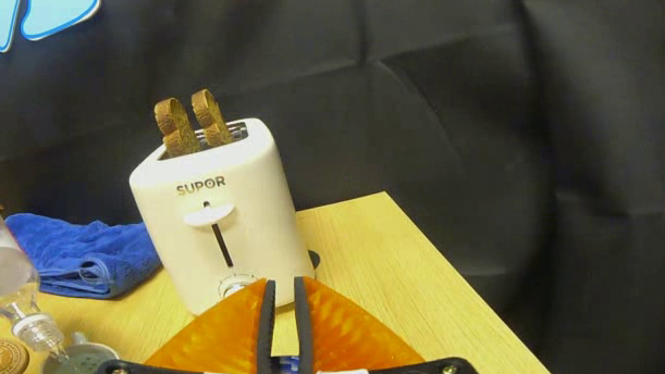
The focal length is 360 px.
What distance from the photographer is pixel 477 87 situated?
39.9cm

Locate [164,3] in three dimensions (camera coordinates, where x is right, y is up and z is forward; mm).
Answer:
(-217, 270, 360)

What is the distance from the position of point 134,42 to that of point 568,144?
22.16 inches

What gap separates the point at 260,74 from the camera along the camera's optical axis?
43.2 centimetres

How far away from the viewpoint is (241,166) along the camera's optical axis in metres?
0.232

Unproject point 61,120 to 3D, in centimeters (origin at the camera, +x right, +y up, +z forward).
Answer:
(-38.2, 9.3, 37.7)

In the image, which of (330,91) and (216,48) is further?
(330,91)

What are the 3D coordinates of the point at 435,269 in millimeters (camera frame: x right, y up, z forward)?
(94, -86, 299)

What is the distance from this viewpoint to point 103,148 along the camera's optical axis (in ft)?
1.351

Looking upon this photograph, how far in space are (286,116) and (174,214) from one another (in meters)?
0.273

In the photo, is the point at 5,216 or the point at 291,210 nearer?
the point at 291,210

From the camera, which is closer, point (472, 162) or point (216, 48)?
point (216, 48)

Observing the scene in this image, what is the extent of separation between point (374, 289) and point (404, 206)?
0.802ft

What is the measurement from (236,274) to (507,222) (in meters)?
0.368

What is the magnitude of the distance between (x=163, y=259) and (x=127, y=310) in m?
0.111

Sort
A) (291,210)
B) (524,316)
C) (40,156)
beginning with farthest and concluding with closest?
1. (524,316)
2. (40,156)
3. (291,210)

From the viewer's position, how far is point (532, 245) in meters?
0.427

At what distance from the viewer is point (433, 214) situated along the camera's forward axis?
50.0cm

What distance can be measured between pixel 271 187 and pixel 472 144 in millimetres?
305

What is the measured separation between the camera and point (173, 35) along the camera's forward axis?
15.00 inches

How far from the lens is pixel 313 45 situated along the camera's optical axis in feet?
1.420

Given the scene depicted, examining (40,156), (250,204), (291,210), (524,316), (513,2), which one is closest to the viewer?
(250,204)

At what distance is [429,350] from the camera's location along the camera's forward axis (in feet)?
0.677
